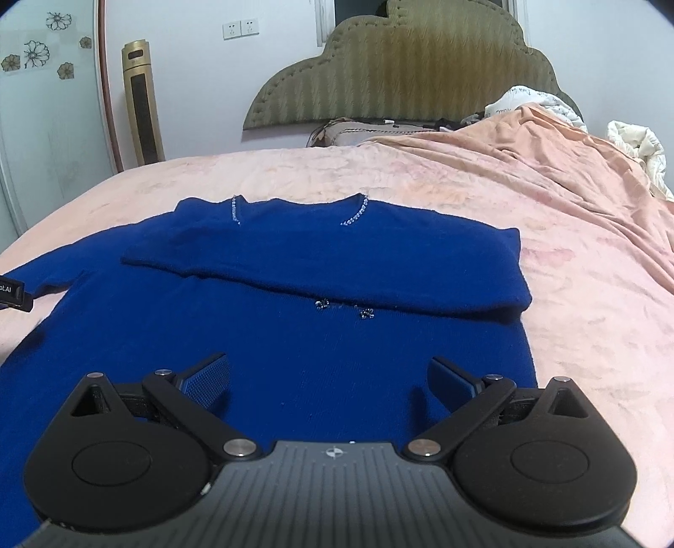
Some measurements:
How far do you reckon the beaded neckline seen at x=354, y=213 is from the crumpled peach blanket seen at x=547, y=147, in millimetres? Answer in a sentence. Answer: The direct distance between the beaded neckline seen at x=354, y=213 and the crumpled peach blanket seen at x=547, y=147 works out to 523 mm.
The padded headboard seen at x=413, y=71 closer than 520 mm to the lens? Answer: No.
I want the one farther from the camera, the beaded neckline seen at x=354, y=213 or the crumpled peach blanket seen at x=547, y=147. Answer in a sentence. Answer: From the camera's viewpoint, the farther of the beaded neckline seen at x=354, y=213 and the crumpled peach blanket seen at x=547, y=147 is the crumpled peach blanket.
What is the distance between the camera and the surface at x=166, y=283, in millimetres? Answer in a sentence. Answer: Relative to the camera, the surface at x=166, y=283 sits at a depth of 253 mm.
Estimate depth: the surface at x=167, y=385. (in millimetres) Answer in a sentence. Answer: The surface at x=167, y=385 has a depth from the camera of 80 mm.
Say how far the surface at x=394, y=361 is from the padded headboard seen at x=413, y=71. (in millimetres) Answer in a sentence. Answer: The direct distance between the surface at x=394, y=361 and the padded headboard seen at x=413, y=71 works out to 1568 mm.
